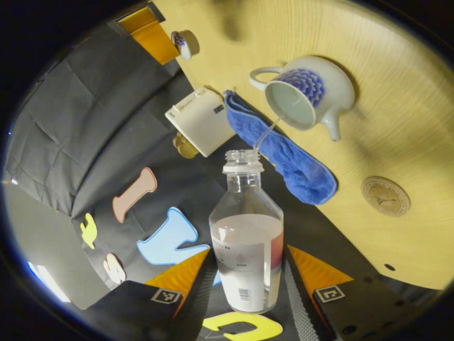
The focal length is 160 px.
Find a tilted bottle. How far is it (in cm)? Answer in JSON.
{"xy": [247, 249], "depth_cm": 9.9}
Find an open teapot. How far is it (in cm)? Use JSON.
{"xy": [307, 95], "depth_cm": 10.4}
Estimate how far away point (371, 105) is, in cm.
11.8
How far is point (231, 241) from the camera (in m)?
0.10
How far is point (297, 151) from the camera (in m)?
0.34
